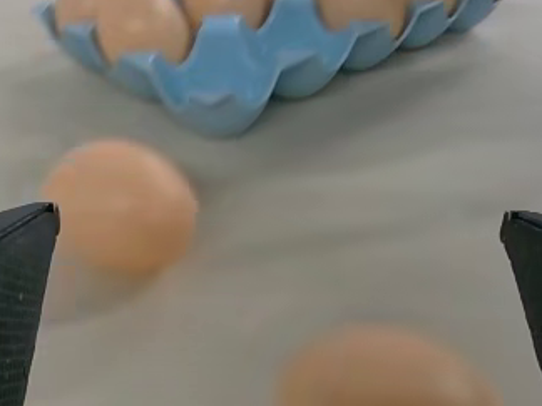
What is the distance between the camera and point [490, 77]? 34.2 centimeters
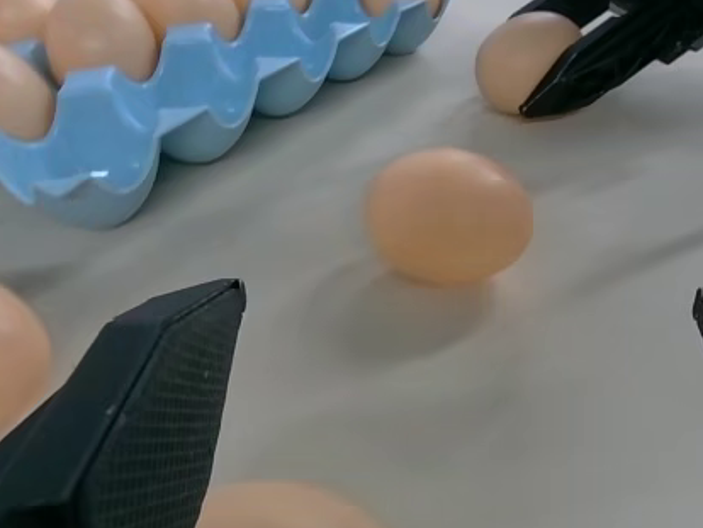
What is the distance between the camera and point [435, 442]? 16.2 centimeters
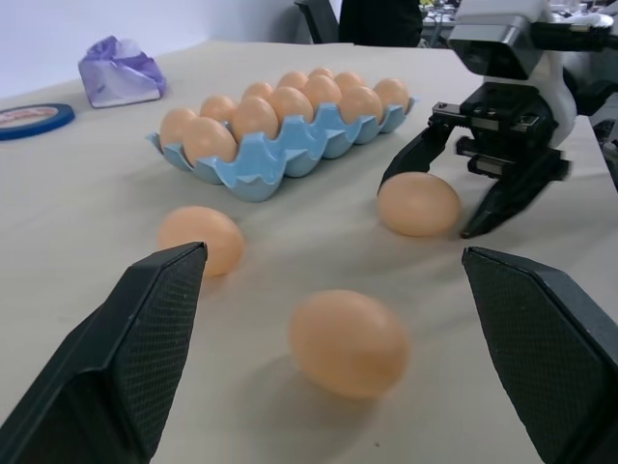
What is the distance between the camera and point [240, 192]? 27.6 centimeters
